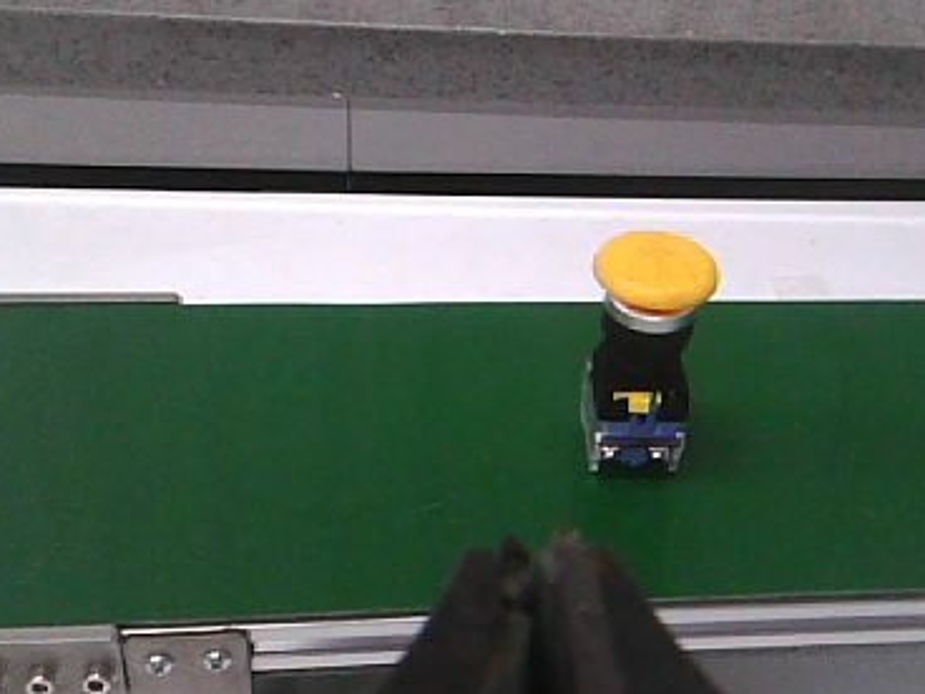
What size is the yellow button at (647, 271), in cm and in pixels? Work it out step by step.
Real span ≈ 3.6 cm
Opposite edges: (596, 271), (717, 271)
Span in pixels = 717 − 596 = 121 px
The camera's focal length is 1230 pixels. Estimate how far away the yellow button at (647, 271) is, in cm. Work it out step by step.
Depth = focal length × real span ÷ span in pixels = 1230 × 3.6 ÷ 121 = 36.6 cm
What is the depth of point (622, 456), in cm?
39.5
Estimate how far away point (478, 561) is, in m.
0.114
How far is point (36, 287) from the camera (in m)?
0.569
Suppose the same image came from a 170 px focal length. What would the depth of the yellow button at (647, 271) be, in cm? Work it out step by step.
Depth = focal length × real span ÷ span in pixels = 170 × 3.6 ÷ 121 = 5.1 cm
